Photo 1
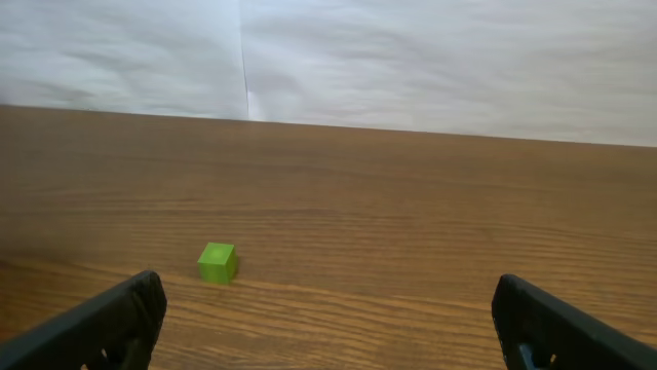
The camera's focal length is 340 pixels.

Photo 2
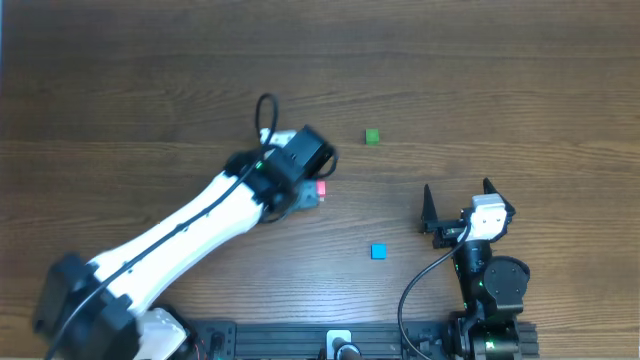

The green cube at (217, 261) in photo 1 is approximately 4 centimetres in width.
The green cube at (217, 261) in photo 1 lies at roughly 31 centimetres from the camera.
